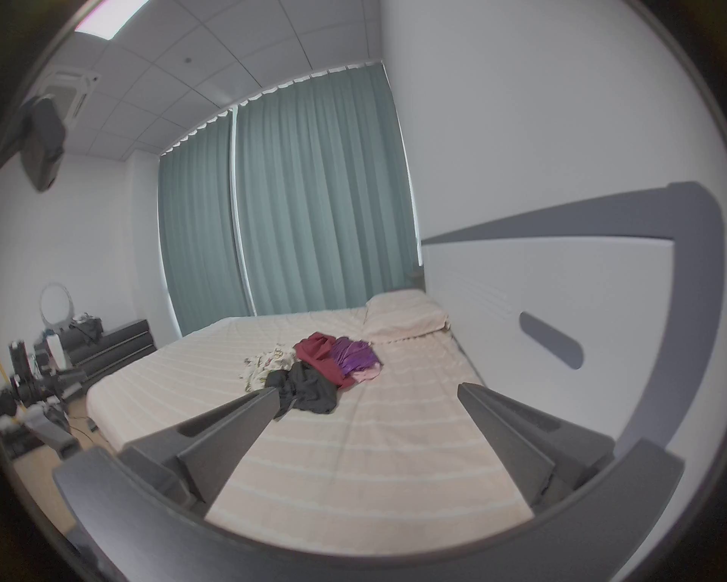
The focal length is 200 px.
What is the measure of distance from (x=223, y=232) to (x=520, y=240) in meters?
2.49

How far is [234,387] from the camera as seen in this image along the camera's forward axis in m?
0.64

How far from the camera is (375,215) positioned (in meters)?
1.72

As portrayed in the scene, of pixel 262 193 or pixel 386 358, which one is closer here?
pixel 386 358

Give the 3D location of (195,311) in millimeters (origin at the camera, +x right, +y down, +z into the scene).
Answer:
(-2242, 268, 2135)

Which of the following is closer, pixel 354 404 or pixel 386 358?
pixel 354 404

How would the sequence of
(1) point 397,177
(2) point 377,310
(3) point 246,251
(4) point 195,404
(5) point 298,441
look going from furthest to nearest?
1. (3) point 246,251
2. (1) point 397,177
3. (2) point 377,310
4. (4) point 195,404
5. (5) point 298,441

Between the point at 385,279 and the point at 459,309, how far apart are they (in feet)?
3.97

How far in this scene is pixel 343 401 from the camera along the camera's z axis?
54.5 centimetres

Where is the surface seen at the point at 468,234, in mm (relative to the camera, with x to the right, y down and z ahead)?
(316, -169, 528)

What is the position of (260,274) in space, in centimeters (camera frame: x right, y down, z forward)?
(-108.2, -17.3, 192.5)

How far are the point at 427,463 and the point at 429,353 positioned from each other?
45.6cm

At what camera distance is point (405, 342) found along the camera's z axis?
0.85 m

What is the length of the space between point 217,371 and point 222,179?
6.956 feet

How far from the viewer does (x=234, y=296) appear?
2.00 m

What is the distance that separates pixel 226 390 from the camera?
24.57 inches

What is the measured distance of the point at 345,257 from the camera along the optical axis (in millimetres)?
1805

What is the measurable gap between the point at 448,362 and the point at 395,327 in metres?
0.30

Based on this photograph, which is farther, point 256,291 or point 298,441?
point 256,291

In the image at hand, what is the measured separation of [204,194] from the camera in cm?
179.8

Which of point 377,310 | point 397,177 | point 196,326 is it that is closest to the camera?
point 377,310

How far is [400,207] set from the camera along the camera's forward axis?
1.68 meters

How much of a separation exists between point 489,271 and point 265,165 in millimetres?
2209
